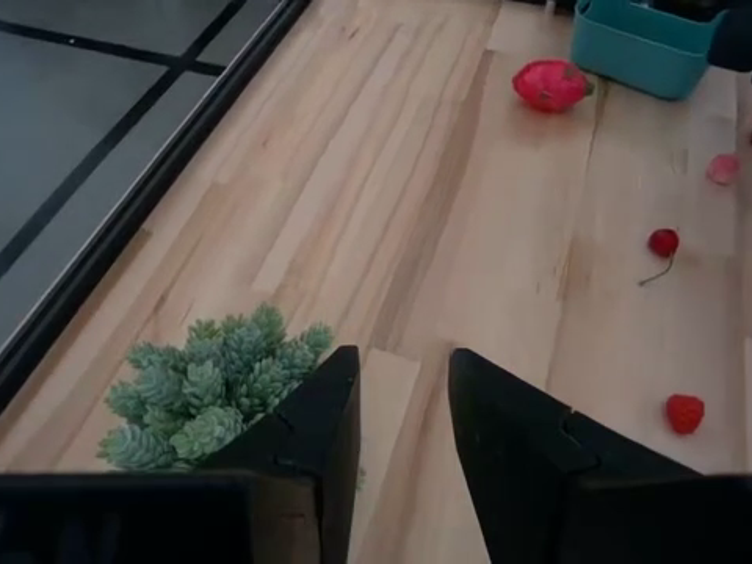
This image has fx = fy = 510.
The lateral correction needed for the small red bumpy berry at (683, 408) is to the right.
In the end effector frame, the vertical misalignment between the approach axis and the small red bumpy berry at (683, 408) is 14.5 cm down.
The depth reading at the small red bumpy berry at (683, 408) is 35.3 cm.
